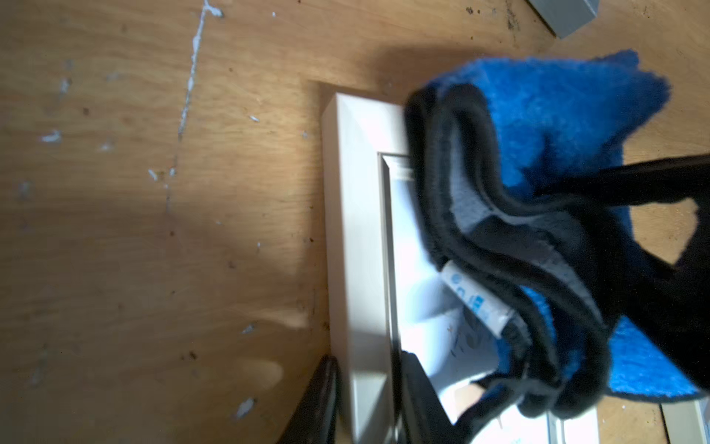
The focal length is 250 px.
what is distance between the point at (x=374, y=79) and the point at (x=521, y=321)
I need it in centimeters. 10.7
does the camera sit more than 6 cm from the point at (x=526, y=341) Yes
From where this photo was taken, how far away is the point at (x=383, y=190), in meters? 0.087
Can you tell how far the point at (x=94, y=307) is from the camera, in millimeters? 70
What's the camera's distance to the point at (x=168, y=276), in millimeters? 77
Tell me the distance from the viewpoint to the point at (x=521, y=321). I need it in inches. 3.4
